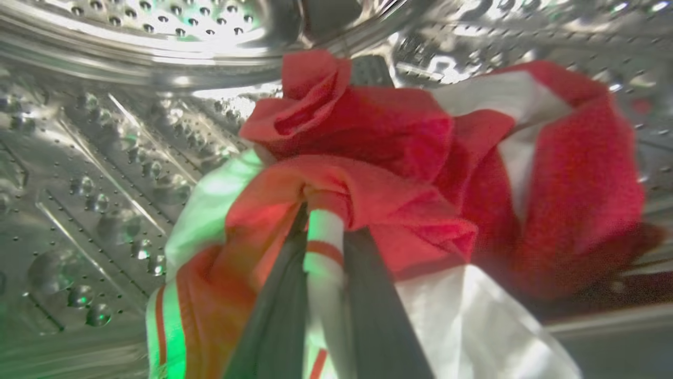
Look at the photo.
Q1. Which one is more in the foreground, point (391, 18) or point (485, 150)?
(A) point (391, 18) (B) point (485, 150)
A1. (B)

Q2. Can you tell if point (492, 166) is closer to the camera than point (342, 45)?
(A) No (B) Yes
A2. (B)

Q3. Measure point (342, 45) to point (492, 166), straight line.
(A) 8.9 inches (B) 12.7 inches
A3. (A)

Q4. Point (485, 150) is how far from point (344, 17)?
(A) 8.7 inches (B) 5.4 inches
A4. (A)

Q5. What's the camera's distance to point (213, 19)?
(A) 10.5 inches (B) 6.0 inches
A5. (A)

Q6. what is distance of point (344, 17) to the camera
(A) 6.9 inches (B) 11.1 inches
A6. (B)

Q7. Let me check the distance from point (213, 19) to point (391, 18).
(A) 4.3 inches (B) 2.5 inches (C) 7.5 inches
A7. (C)

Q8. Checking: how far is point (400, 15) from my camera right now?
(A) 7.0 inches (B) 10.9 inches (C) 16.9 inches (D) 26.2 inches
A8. (B)

